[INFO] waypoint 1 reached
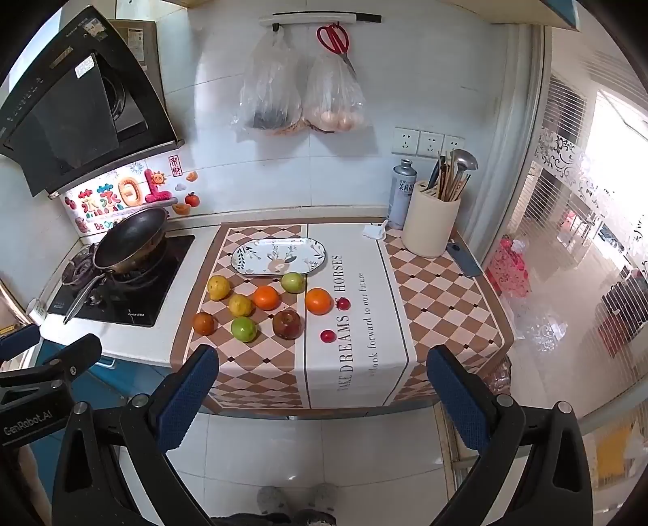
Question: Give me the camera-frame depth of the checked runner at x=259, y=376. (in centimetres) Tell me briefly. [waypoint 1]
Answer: Maybe 51 cm.

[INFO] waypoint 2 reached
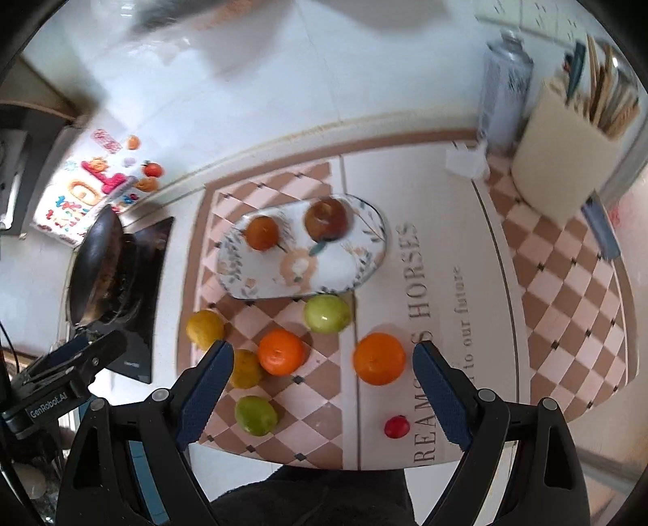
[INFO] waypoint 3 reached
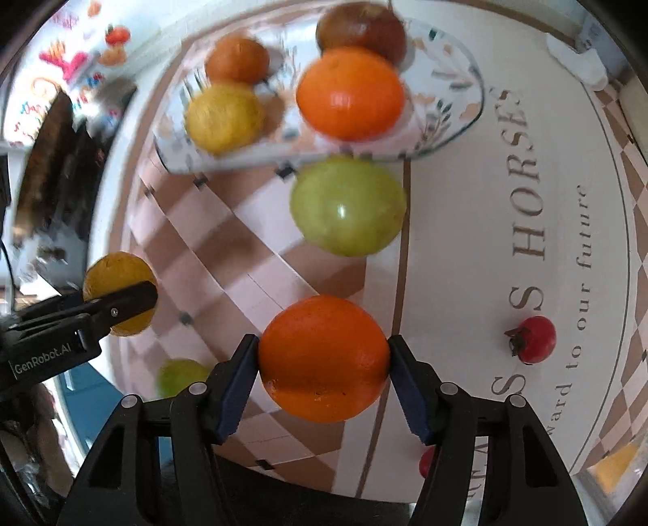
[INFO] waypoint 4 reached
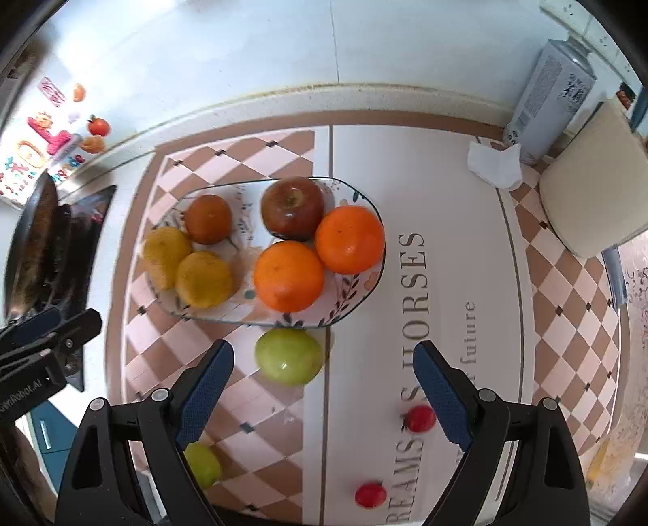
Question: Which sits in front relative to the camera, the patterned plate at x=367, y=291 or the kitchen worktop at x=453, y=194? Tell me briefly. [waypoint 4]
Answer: It looks like the patterned plate is nearer.

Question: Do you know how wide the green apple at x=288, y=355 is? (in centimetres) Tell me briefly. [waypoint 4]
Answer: Roughly 6 cm.

